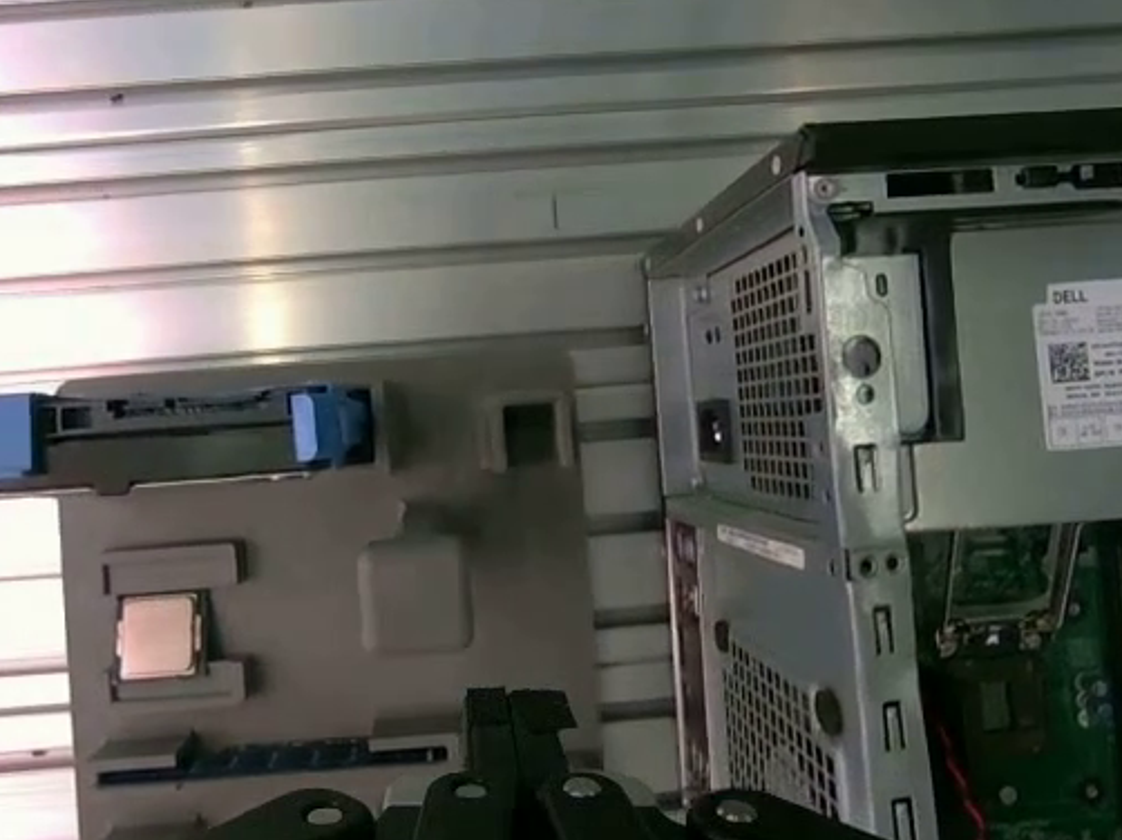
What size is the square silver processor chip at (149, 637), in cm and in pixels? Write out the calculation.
Real size ≈ 3.3 cm
Edge pixels: (118, 639), (200, 634)
Size in pixels = √((200 - 118)² + (639 - 634)²) = 82 px
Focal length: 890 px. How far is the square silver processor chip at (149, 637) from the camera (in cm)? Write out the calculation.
Distance from the camera = focal length × real size / size in pixels = 890 × 3.3 / 82 = 35.8 cm
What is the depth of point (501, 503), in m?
0.372
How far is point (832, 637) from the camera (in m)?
0.217
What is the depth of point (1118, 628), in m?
0.359
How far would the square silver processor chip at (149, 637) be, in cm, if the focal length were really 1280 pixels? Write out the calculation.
Distance from the camera = focal length × real size / size in pixels = 1280 × 3.3 / 82 = 51.5 cm
